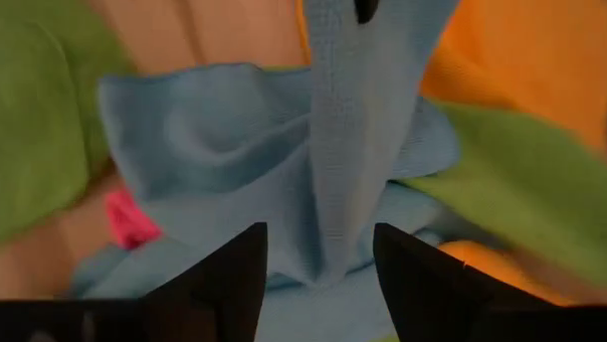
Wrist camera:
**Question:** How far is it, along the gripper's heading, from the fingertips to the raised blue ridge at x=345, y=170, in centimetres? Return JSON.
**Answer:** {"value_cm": 1}

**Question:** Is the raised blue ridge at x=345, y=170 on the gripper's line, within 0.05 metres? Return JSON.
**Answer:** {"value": true}

